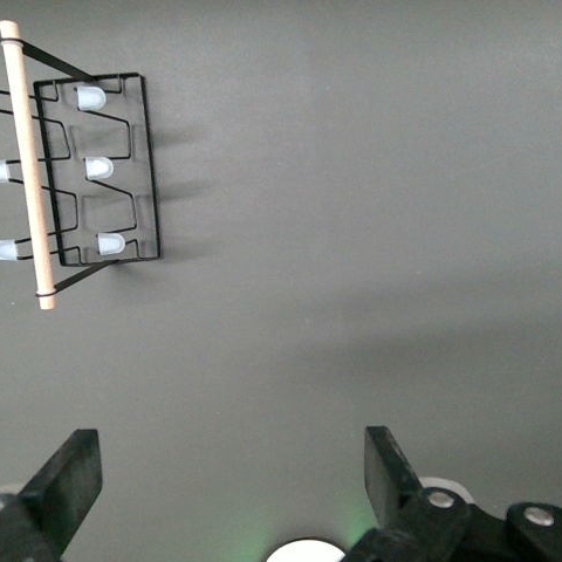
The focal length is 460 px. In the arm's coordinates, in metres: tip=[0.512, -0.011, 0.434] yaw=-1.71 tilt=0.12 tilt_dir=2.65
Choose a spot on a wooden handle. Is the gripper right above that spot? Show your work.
Wooden handle: at (9, 29)
Spot straight below the gripper: (268, 267)
Gap right in the picture ≈ -0.190 m
Gap up in the picture ≈ 0.222 m
Picture right, in the arm's axes = (cos(yaw), sin(yaw)) = (cos(-1.71), sin(-1.71)) = (-0.139, -0.990)
Picture up, in the arm's axes = (-sin(yaw), cos(yaw)) = (0.990, -0.139)
Move = gap right × picture right + gap up × picture up = -0.190 × (-0.139, -0.990) + 0.222 × (0.990, -0.139) = (0.246, 0.157) m
New position = tip + move = (0.512, -0.011) + (0.246, 0.157) = (0.758, 0.146) m
Distance to move = √(0.246² + 0.157²) = 0.292 m
Lined up (within 0.02 m)? 0.292 ≥ 0.02, so no
